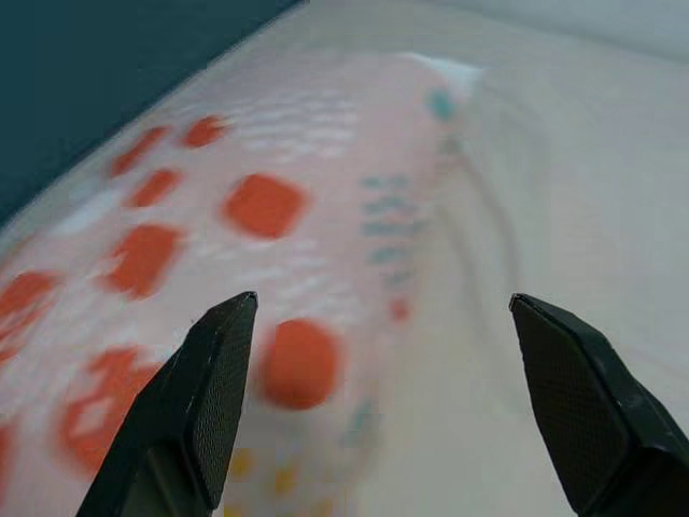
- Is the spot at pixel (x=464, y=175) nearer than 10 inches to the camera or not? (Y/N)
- N
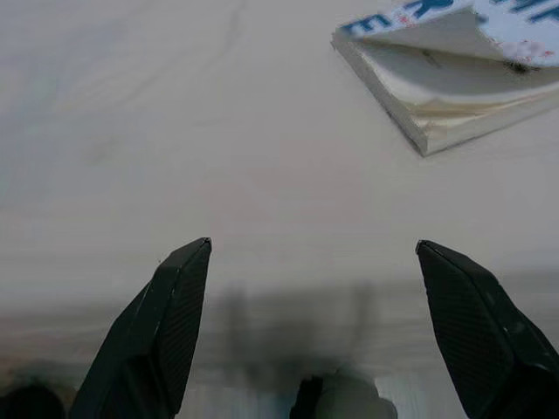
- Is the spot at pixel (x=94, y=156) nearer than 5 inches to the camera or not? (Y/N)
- N
